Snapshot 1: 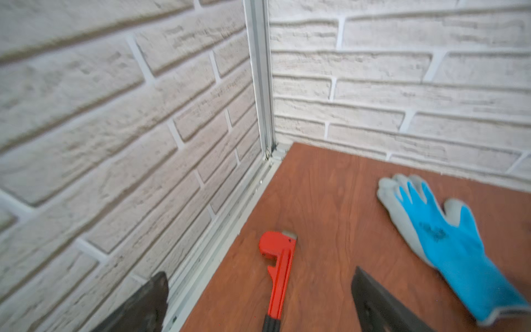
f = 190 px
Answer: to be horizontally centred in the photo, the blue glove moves left.
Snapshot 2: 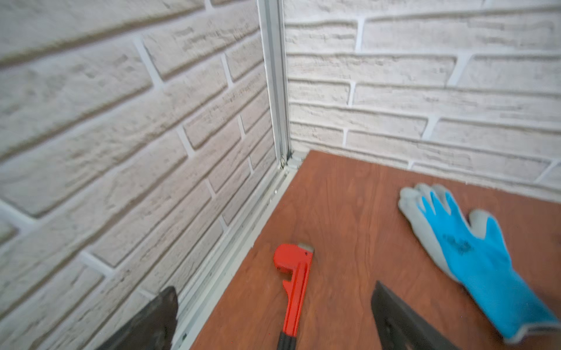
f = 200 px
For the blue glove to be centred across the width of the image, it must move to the left.
